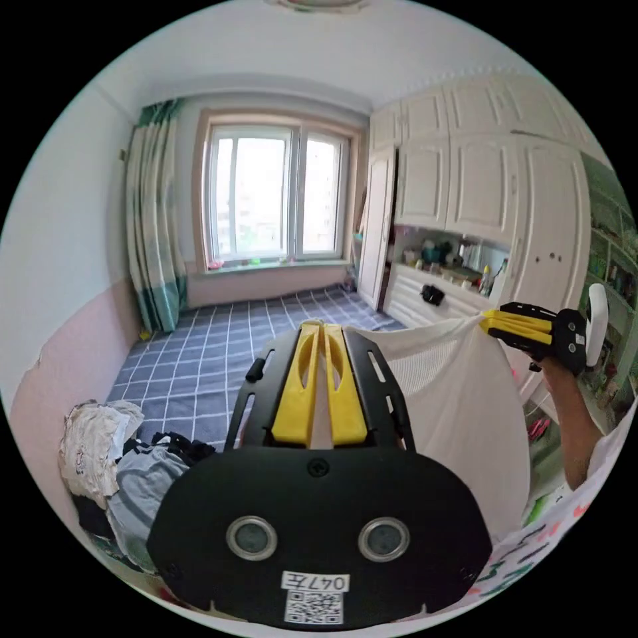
How far away does the surface at (262, 302) sit from the point where this was shot? Tell me briefly.
Approximately 197 centimeters.
Order the surface at (177, 218) and the surface at (304, 246) by distance to the camera: which is closest? Answer in a sentence.
The surface at (177, 218) is the nearer one.
distance camera the surface at (176, 229)
Tell me briefly.
128 centimeters from the camera.
Find the difference in distance from the camera, the surface at (276, 248) versus the surface at (243, 197). Tell me briefly.
46 centimeters, approximately.
Tell me how far into the scene the surface at (188, 201) sits, measured from the camera. Tell me briefly.
Roughly 122 centimeters from the viewpoint.
